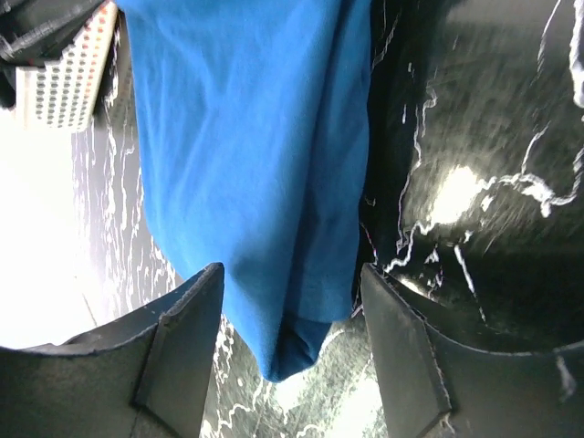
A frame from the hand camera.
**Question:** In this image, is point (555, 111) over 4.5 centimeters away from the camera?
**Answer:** Yes.

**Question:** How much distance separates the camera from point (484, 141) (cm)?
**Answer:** The depth is 12.2 centimeters.

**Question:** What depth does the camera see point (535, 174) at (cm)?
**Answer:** Approximately 11.2 centimeters.

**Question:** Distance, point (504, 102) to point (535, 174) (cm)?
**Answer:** Around 2.6 centimeters, point to point.

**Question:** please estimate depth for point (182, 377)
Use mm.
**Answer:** 92 millimeters, roughly.

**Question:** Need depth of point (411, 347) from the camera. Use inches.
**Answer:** Roughly 3.3 inches from the viewpoint.

